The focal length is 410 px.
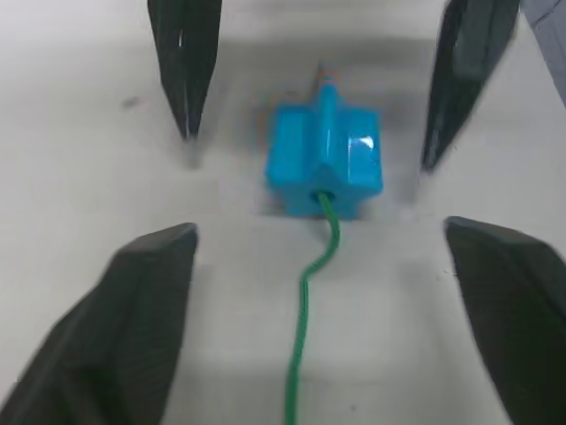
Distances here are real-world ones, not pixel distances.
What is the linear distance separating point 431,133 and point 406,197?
0.087ft

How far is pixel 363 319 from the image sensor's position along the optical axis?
116 mm

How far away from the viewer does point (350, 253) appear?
125 mm

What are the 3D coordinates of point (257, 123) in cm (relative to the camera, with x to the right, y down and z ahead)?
(-0.9, -3.2, 14.9)

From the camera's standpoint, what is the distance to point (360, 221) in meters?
0.130

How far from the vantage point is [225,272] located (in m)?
0.123

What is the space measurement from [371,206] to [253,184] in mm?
39

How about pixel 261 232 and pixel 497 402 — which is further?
pixel 261 232

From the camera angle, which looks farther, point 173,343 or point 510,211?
point 510,211

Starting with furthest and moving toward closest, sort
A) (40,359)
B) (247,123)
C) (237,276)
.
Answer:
(247,123)
(237,276)
(40,359)

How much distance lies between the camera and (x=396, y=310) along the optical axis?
116mm

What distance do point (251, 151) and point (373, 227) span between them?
0.049 metres

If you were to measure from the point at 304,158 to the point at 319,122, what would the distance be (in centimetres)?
1.1

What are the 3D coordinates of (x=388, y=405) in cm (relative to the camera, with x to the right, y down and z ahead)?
(2.6, 4.8, 10.5)

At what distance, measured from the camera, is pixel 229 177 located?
0.457 feet

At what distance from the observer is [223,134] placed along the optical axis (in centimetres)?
14.8

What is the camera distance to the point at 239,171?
0.140m

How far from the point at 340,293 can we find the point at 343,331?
1.1 cm

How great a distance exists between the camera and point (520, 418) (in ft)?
0.230

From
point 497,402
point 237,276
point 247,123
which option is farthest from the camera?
point 247,123

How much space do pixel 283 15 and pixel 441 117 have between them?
0.097 metres

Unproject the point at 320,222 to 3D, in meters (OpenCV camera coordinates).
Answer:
(0.012, 0.003, 0.130)

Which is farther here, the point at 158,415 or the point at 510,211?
the point at 510,211
